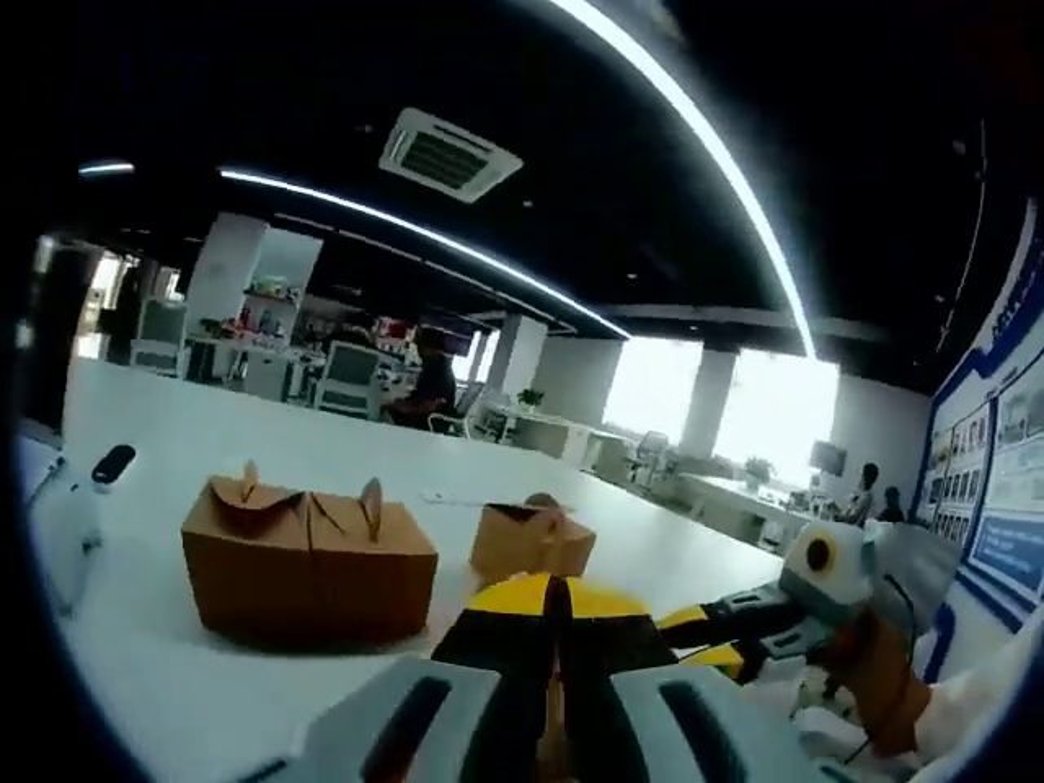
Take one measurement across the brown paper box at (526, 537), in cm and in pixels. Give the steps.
Physical span ≈ 13.8 cm
Edges: (473, 543), (592, 531)
Span in the image = √((592 - 473)² + (543 - 531)²) = 120 px
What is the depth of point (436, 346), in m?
2.637
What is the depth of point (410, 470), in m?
0.660
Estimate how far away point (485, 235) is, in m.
3.505
